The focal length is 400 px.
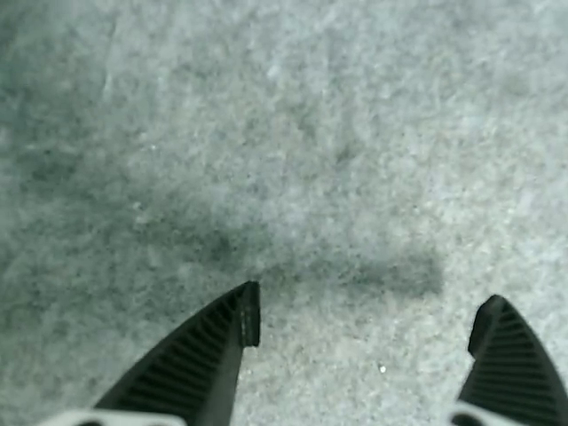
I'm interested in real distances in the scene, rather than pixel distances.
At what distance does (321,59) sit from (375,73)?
1.6 cm

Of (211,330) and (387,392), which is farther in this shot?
(387,392)

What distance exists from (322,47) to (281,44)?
12mm

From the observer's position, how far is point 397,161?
12.0 centimetres

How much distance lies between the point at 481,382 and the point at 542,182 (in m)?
0.068

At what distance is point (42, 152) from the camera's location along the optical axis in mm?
119

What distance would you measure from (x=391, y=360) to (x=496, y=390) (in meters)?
0.053

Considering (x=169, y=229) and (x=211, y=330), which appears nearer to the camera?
(x=211, y=330)

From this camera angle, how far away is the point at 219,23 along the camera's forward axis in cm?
11.3

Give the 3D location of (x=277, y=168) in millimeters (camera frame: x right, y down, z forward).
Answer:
(-5, -14, 120)

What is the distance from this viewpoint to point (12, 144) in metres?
0.119

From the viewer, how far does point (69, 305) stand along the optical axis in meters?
0.128

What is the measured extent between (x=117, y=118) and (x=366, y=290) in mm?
92

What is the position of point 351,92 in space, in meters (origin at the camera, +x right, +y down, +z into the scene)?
(0.017, -0.035, 0.117)

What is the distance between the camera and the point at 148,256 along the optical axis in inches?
4.92

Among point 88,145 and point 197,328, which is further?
point 88,145

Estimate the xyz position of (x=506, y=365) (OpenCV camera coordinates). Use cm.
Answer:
(4.6, 3.3, 8.7)

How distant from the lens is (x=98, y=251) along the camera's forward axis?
0.125m

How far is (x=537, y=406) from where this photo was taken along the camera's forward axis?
0.076 metres

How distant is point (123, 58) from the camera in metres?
0.115

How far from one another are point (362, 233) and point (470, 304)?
42 mm
